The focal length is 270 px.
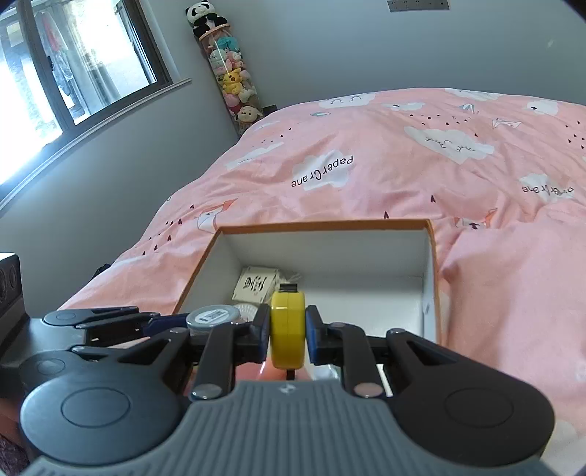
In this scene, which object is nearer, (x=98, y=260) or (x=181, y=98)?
(x=98, y=260)

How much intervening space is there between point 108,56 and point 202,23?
78.1 cm

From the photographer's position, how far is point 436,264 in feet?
0.844

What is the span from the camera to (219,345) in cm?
8.2

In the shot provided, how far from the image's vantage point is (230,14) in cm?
156.8

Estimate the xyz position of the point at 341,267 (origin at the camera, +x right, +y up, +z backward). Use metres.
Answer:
(0.079, -0.030, -0.408)

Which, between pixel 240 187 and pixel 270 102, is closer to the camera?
pixel 240 187

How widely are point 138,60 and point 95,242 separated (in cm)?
137.4

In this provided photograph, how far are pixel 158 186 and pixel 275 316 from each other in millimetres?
1703

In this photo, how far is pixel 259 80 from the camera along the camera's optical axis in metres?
1.968

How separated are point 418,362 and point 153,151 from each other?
1808mm

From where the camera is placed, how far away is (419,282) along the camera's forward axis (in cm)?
36.8

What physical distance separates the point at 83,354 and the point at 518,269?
40.5 cm

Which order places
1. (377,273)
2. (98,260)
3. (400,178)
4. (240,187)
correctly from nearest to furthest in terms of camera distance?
(377,273)
(400,178)
(240,187)
(98,260)

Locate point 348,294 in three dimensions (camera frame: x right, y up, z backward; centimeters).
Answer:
(8.8, -6.9, -39.8)

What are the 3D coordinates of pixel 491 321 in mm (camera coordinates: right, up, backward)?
(215, -79, -226)

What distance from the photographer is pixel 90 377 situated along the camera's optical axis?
0.051 m

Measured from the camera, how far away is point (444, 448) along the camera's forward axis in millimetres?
34

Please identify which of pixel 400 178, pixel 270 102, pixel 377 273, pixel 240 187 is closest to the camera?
pixel 377 273

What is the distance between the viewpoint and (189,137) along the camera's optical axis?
1760 mm

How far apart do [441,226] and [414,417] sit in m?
0.409

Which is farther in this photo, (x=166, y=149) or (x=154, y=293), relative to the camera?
(x=166, y=149)

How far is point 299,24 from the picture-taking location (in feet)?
5.030
